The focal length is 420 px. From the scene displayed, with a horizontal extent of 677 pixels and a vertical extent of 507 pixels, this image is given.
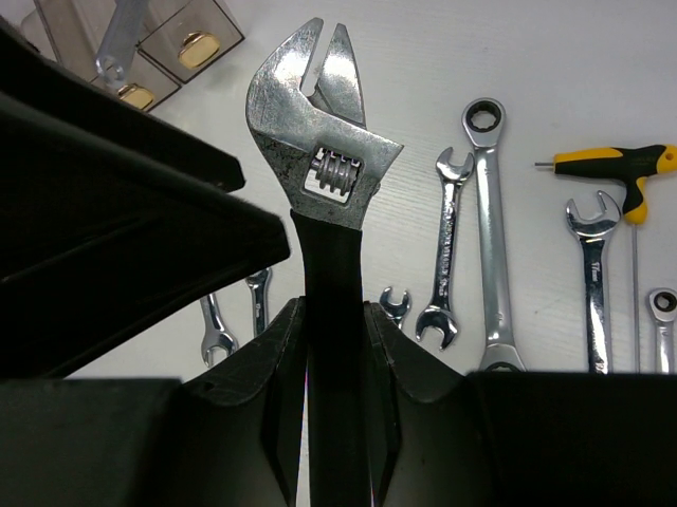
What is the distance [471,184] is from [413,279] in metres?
0.087

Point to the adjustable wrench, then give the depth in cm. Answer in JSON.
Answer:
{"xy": [323, 158], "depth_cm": 12.6}

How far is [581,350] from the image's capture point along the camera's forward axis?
0.935 ft

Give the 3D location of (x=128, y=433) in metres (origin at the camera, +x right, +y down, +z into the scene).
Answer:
(-0.016, 0.014, 0.031)

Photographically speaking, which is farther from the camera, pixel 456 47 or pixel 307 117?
pixel 456 47

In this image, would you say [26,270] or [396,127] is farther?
[396,127]

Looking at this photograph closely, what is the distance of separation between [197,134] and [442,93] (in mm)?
233

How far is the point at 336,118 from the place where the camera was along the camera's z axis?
0.405ft

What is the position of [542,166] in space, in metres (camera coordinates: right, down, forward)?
(0.154, -0.064, 0.308)

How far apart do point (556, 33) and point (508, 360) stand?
9.92 inches

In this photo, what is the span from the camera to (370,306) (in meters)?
0.133

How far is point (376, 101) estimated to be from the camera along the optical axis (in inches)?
13.95

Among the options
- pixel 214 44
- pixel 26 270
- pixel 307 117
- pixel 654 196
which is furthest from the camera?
pixel 214 44

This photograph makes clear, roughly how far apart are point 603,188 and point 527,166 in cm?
5.3

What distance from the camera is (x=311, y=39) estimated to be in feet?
0.392

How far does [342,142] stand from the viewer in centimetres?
12.5

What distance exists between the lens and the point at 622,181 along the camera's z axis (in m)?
0.288

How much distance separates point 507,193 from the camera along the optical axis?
0.313 meters
